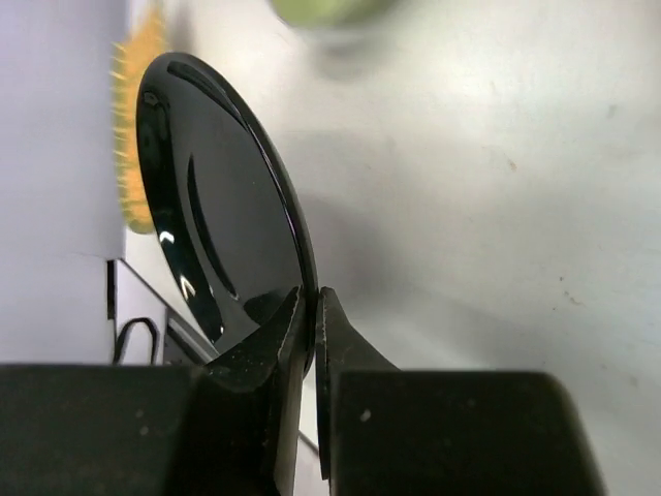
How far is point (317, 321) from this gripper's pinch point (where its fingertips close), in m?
0.04

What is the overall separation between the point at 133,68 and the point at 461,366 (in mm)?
437

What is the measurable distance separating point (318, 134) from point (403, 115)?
0.216 feet

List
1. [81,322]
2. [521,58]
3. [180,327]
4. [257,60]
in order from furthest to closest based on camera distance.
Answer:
[81,322] > [180,327] > [257,60] > [521,58]

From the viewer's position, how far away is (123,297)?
0.59 metres

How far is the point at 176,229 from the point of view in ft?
0.82

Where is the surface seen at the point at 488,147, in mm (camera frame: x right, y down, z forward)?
(68, -46, 173)

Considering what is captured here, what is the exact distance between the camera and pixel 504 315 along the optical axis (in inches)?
6.76

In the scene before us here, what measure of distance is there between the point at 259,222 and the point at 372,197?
0.07 m

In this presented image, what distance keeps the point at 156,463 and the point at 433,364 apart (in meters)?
0.19

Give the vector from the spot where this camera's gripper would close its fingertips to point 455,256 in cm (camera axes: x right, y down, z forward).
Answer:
(6.4, -1.5, 3.8)

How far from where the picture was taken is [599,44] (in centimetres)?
14.1

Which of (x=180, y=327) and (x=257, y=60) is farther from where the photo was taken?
(x=180, y=327)

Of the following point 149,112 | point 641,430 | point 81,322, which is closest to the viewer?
point 641,430

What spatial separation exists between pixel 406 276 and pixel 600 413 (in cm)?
9.9

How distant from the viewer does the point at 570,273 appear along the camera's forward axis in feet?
0.50

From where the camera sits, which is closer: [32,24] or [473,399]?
[473,399]

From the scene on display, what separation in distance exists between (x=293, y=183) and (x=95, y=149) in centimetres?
41.8

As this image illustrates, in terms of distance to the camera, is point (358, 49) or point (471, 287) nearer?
point (471, 287)

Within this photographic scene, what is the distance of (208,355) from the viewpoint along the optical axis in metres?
0.40

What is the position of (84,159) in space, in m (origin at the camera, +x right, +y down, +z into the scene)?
(-0.336, -0.129, 0.545)

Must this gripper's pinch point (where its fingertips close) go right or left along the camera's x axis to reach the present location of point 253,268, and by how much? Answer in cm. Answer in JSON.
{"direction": "left", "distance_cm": 3.2}

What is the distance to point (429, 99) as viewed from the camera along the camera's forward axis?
19.3 centimetres

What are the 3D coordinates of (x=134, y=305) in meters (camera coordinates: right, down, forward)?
(-0.270, 0.070, 0.554)

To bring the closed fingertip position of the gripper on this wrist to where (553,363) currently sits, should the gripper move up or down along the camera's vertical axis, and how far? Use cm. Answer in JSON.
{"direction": "down", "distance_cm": 2.6}

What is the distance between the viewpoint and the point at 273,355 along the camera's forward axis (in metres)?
0.09

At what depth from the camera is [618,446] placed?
14.3cm
